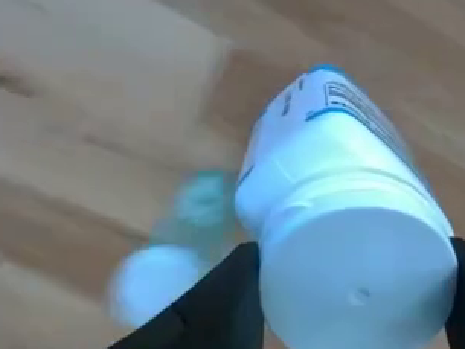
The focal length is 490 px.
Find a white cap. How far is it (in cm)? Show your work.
Location: (359, 253)
Endpoints: (260, 281), (456, 275)
Span in the image = √((456 − 260)² + (281 − 275)²) = 196 px
Real span ≈ 3.6 cm
Depth = focal length × real span / span in the image = 490 × 3.6 / 196 = 9.0 cm
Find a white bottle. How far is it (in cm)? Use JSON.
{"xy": [337, 209], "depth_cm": 8.6}
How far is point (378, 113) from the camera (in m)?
0.17
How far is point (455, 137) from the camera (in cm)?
18.2
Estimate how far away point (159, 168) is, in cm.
19.2
